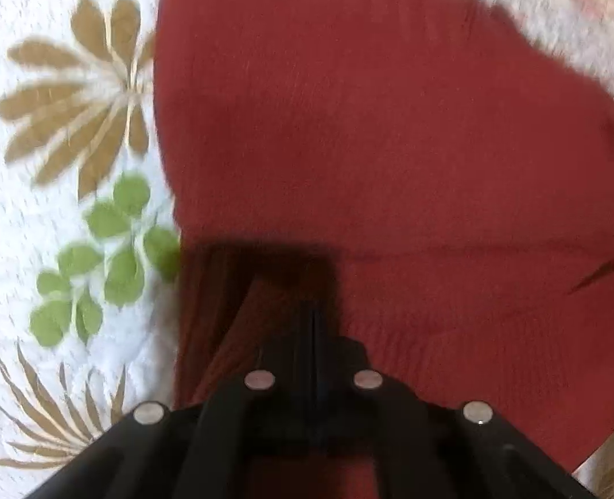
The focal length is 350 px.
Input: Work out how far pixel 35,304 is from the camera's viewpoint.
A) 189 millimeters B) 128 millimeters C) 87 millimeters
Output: B) 128 millimeters
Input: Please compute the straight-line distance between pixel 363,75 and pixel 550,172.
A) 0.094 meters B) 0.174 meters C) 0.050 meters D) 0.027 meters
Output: B) 0.174 meters
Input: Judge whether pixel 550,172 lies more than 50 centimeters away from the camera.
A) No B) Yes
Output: A) No
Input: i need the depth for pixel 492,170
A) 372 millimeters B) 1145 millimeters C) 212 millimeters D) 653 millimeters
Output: C) 212 millimeters
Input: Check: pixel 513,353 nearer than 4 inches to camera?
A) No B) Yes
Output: A) No
